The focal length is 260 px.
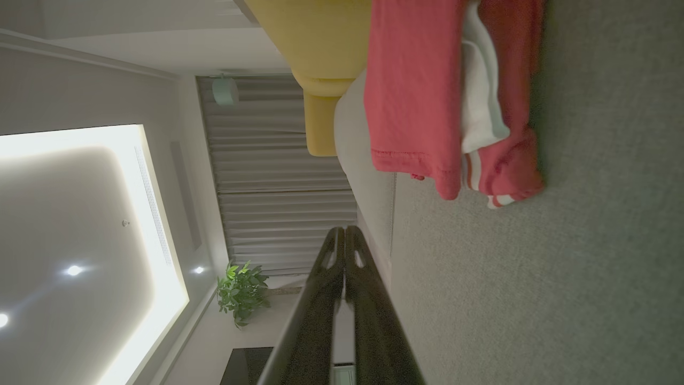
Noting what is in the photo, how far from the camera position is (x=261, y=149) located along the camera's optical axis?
12.051 feet

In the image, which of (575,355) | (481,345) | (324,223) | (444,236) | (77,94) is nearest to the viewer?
(575,355)

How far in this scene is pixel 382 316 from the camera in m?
0.06

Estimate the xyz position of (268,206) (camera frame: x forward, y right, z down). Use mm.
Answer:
(3954, -1111, -106)

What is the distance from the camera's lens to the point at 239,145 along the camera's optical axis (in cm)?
363.5

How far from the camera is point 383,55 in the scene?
19.2 cm

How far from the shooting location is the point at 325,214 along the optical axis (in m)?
4.06

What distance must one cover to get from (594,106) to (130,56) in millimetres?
3033

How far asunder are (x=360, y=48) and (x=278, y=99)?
3044 mm

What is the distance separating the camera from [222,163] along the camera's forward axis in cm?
370.6

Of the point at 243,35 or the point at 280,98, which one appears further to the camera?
the point at 280,98

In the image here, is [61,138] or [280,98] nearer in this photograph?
[61,138]

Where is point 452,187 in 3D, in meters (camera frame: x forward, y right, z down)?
(0.171, 0.072, -0.017)

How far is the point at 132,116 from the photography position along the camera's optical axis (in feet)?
8.40

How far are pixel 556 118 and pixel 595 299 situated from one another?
0.09 metres

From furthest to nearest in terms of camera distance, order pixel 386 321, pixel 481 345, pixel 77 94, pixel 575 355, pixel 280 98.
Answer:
1. pixel 280 98
2. pixel 77 94
3. pixel 481 345
4. pixel 575 355
5. pixel 386 321

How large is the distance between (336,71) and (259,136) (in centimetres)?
268.1

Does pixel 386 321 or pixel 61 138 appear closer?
pixel 386 321

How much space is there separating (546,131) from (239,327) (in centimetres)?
375.3

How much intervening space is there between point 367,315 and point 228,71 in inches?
146.43

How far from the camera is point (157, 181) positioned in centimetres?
293.9

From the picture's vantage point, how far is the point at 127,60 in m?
2.27

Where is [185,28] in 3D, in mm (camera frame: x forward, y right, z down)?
(1520, -936, -1106)
